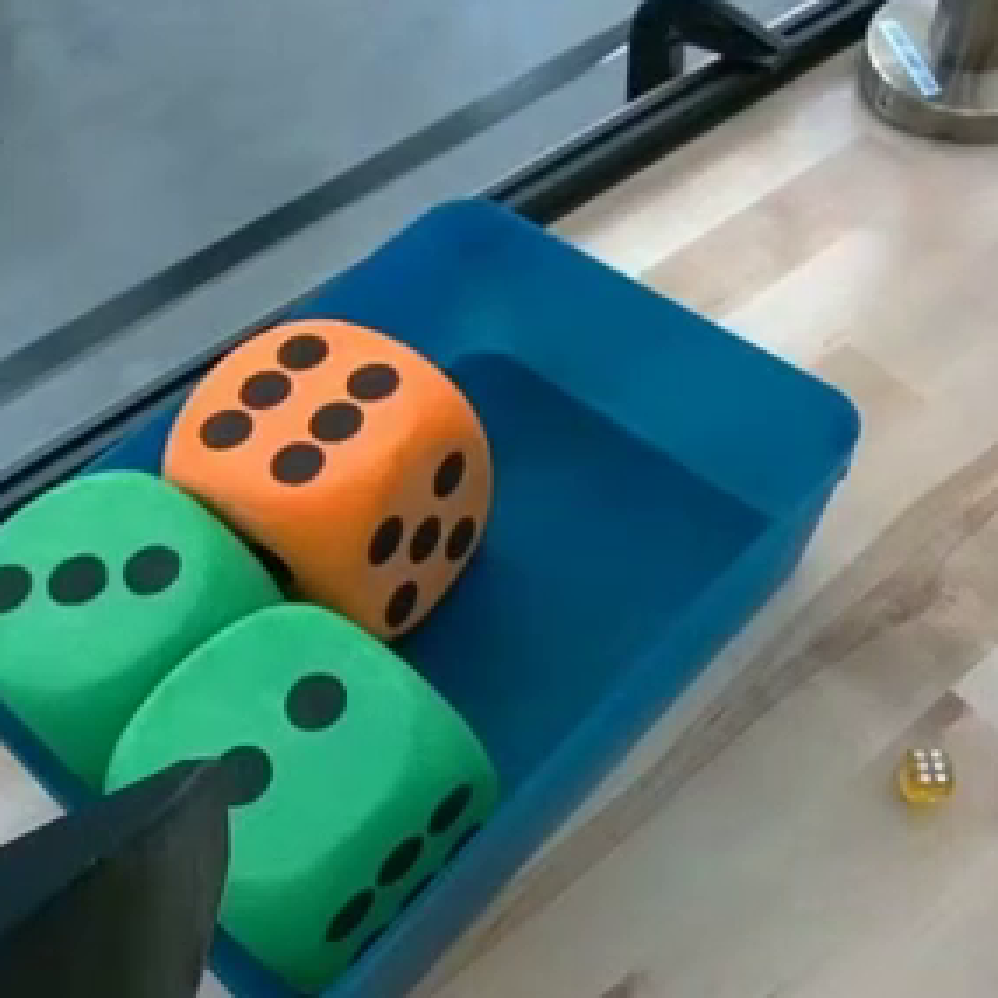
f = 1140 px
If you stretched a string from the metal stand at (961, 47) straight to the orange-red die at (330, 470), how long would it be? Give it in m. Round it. About 0.39 m.
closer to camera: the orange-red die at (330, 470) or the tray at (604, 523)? That would be the orange-red die.
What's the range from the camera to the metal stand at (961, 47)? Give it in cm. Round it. Maybe 52 cm.
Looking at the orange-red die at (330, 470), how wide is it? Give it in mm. 103 mm or so.
